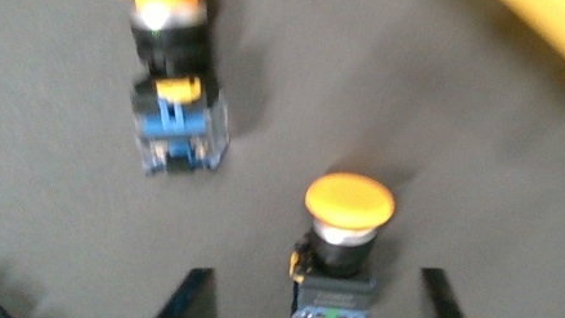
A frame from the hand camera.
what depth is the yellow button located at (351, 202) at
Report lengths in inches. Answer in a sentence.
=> The camera sees the yellow button located at (351, 202) at a depth of 8.3 in.
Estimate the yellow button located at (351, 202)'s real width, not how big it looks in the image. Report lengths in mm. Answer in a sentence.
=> For the yellow button located at (351, 202), the width is 39 mm.
